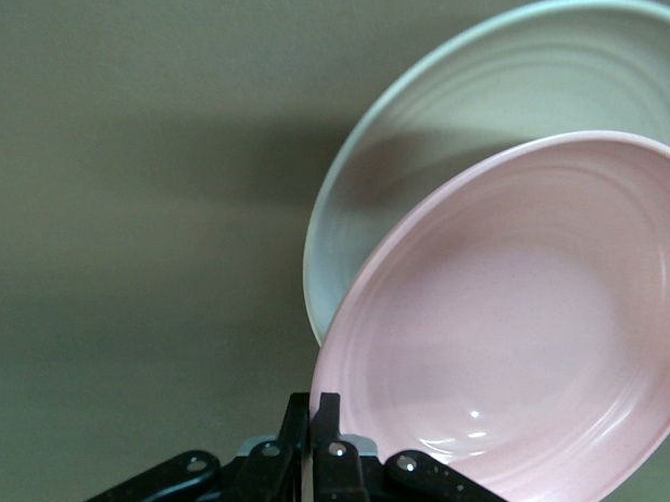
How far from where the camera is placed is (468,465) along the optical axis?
0.197 meters

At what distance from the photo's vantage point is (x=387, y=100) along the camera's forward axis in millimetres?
162

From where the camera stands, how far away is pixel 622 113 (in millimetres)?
175

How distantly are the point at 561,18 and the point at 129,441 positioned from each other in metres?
0.291

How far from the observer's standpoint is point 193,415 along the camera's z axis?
0.233 m

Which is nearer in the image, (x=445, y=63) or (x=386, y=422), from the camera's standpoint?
(x=445, y=63)

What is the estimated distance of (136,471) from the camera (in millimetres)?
246

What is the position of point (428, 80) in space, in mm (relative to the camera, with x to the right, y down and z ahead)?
(36, -65, 161)

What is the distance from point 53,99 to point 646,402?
287mm

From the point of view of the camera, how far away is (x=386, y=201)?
0.588 feet

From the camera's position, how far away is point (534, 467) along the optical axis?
0.657 ft

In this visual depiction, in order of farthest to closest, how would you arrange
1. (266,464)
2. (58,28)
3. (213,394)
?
(213,394) > (58,28) > (266,464)

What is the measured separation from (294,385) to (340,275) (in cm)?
8.2

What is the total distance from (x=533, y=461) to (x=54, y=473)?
0.866 ft

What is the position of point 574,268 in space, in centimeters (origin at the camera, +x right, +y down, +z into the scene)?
(10.6, 0.8, 18.3)

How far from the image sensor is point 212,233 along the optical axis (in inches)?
7.37

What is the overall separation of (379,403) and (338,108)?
12.5 centimetres

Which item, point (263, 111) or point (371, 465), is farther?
point (263, 111)

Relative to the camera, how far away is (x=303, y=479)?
0.454ft

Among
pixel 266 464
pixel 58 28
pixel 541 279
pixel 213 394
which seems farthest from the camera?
pixel 213 394

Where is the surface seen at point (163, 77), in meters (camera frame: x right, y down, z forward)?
(-0.064, -0.065, 0.158)

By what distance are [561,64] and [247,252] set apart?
15.2cm

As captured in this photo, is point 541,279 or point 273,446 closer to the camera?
point 273,446
